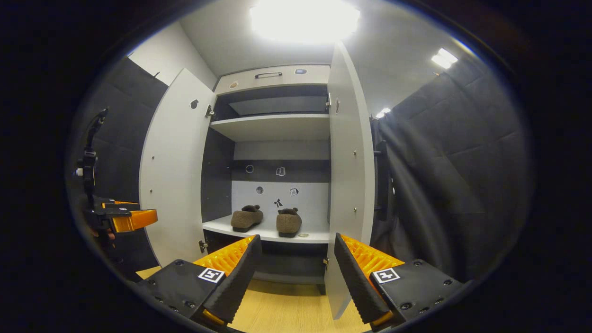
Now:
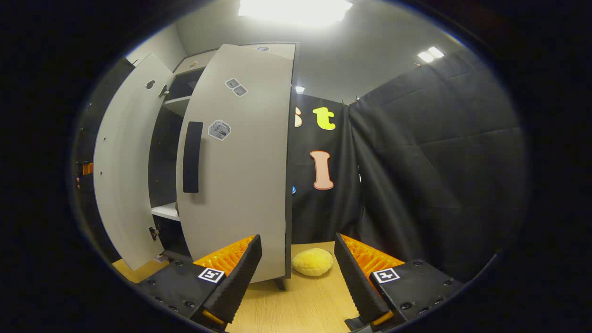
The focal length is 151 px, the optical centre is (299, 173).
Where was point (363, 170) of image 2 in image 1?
[397, 184]
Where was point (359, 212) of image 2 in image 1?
[392, 223]
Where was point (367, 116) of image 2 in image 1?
[397, 130]
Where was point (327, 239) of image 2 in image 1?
hidden
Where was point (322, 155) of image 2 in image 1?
hidden
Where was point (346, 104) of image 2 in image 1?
[375, 118]
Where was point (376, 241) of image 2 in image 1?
[409, 249]
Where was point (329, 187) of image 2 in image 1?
hidden
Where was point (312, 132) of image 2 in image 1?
hidden
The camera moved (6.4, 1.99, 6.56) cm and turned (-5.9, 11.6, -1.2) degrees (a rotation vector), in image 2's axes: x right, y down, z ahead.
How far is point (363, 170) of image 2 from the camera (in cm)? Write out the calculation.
Match in image 1: (397, 184)
Lens distortion: too large to triangulate
Depth ≈ 108.0 cm
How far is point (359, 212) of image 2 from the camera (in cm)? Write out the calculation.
Match in image 1: (392, 223)
Lens distortion: too large to triangulate
Depth ≈ 110.7 cm
